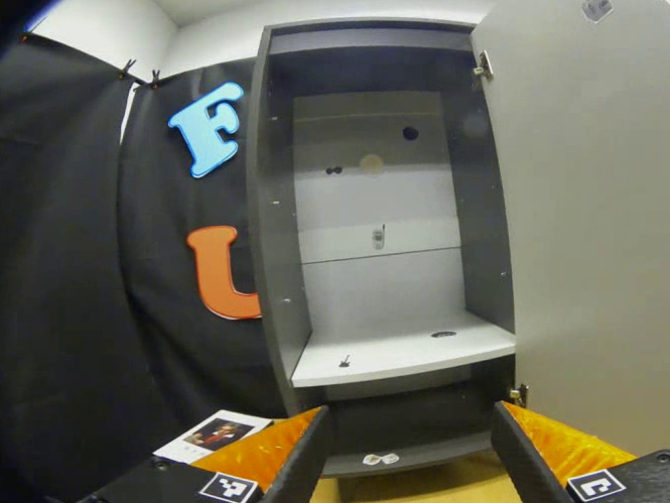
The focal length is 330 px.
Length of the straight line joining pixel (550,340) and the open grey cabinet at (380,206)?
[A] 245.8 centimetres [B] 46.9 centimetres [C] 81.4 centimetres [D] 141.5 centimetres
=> [B] 46.9 centimetres
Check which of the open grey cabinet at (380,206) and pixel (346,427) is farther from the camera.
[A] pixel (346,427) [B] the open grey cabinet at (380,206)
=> [B] the open grey cabinet at (380,206)
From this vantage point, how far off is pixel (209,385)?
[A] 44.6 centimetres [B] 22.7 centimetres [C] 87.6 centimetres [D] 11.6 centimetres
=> [C] 87.6 centimetres
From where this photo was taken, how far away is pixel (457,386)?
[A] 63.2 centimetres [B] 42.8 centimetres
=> [A] 63.2 centimetres
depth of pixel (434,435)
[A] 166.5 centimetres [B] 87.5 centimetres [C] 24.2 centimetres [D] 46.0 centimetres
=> [D] 46.0 centimetres
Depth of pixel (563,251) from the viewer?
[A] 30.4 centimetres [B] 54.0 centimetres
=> [A] 30.4 centimetres
